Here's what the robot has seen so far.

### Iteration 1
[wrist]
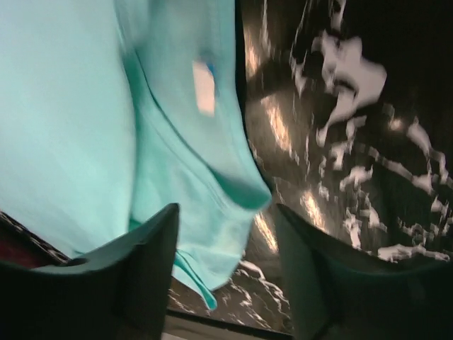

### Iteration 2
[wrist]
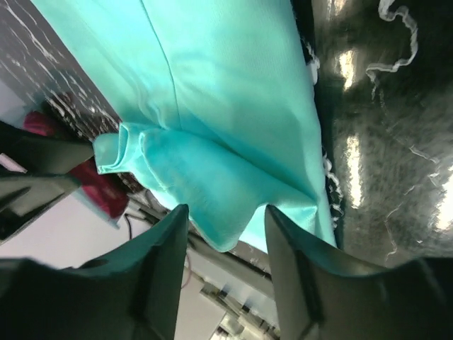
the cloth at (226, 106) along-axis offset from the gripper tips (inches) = 2.0
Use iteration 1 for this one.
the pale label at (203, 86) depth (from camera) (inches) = 6.5
